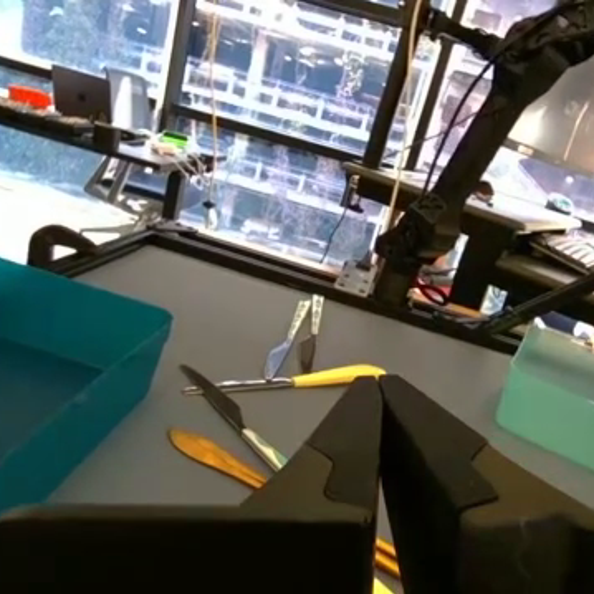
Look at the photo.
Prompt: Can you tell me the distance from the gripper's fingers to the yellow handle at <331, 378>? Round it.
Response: 0.43 meters.

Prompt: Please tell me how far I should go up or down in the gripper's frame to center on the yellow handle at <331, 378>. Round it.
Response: 0.20 meters down.

